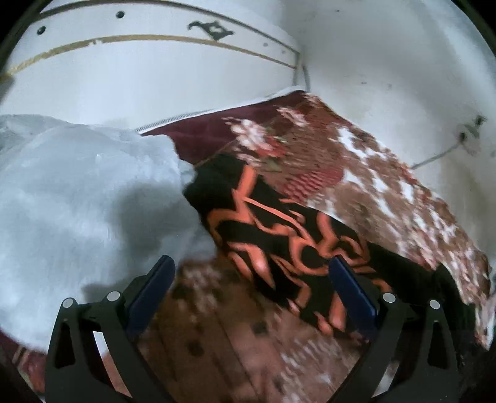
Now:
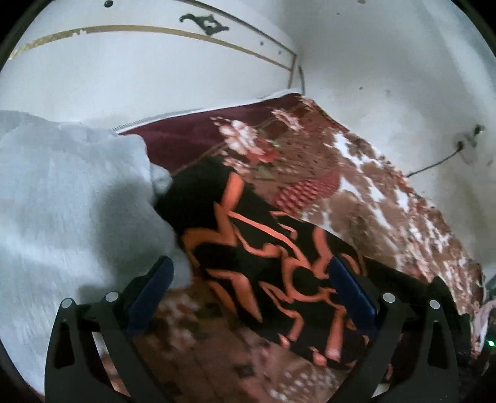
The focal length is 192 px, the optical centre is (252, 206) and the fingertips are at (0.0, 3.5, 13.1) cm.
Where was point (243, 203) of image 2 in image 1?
[255, 191]
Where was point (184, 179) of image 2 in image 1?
[206, 171]
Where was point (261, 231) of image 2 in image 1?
[272, 214]
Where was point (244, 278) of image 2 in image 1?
[259, 251]
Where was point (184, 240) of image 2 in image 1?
[208, 218]
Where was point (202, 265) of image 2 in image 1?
[224, 239]
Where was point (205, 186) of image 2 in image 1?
[224, 177]
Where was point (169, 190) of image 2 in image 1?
[193, 180]
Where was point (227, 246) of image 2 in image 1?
[244, 224]
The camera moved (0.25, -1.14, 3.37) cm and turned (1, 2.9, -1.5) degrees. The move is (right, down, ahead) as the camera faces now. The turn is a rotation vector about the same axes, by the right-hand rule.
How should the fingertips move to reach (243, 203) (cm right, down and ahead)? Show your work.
Match in image 1: (255, 191)
Lens distortion: small
With the camera's turn undone = (255, 191) rotated by (-1, -2.9, 1.5) degrees = (246, 194)
Parallax in y = 194 - 203 = -9 px, too small to triangulate
Depth by eye: about 18.1 cm
Right of the camera = (x - centre x) * depth / focal length = (243 - 252) * 18.1 / 192 = -0.8 cm
Down from the camera = (y - centre y) * depth / focal length = (203 - 206) * 18.1 / 192 = -0.3 cm
From the fingertips = (right, down, depth) - fingertips = (-0.8, -0.3, 18.1) - (0.0, 3.5, 13.1) = (-0.8, -3.8, 5.0) cm
Between the fingers? no
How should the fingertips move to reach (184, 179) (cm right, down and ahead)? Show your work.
Match in image 1: (206, 171)
Lens distortion: too large to triangulate
Depth by eye: about 15.9 cm
Right of the camera: about -5.9 cm
Down from the camera: about -2.3 cm
From the fingertips = (right, down, depth) - fingertips = (-5.9, -2.3, 15.9) - (0.0, 3.5, 13.1) = (-5.9, -5.8, 2.8) cm
Between the fingers? no
